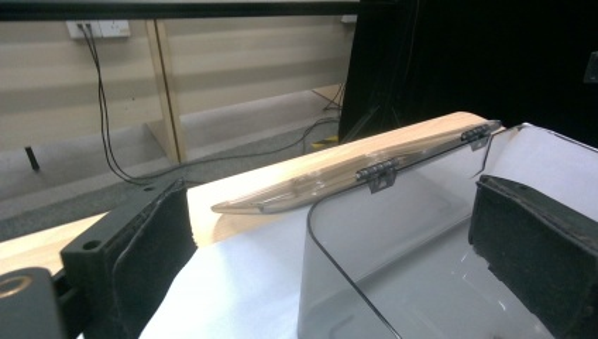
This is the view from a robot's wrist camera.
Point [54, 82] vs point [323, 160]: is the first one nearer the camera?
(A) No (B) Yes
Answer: A
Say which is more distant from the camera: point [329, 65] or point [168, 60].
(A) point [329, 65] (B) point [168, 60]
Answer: A
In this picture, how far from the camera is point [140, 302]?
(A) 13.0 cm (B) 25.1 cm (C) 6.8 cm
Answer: C
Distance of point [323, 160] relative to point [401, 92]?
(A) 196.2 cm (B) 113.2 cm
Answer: B
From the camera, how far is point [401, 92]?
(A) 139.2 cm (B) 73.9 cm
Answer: A
